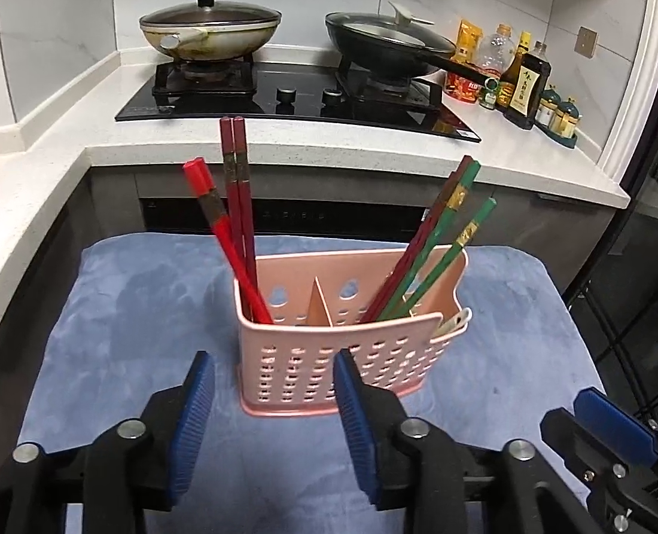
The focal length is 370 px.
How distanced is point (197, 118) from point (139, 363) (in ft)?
1.560

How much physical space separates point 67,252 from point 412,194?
0.630 meters

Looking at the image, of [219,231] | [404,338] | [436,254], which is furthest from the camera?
[436,254]

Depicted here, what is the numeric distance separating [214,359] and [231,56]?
0.637 m

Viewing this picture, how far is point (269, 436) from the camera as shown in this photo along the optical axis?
0.303 metres

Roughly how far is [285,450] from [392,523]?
0.120 m

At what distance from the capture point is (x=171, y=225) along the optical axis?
26.36 inches

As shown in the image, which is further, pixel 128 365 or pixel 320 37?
pixel 320 37

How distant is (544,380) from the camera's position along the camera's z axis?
391 mm

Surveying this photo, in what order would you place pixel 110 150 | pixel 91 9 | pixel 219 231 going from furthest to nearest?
pixel 91 9 > pixel 110 150 > pixel 219 231

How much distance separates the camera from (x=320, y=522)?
255 mm

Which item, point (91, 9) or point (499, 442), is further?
point (91, 9)

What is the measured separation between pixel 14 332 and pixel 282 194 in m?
0.492

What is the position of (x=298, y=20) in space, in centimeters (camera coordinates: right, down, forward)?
(-6.2, -72.5, 90.6)

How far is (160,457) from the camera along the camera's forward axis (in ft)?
0.224

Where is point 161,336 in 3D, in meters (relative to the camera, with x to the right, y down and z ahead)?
(-0.173, 0.074, 0.351)

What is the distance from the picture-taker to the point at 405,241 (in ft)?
2.612

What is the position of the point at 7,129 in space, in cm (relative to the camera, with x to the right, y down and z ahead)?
(-55.3, -24.8, 42.8)

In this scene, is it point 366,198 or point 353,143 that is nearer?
point 353,143

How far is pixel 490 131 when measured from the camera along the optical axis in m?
0.821

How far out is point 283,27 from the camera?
35.95 inches

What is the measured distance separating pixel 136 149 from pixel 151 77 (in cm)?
39.0

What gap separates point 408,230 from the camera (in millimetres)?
772
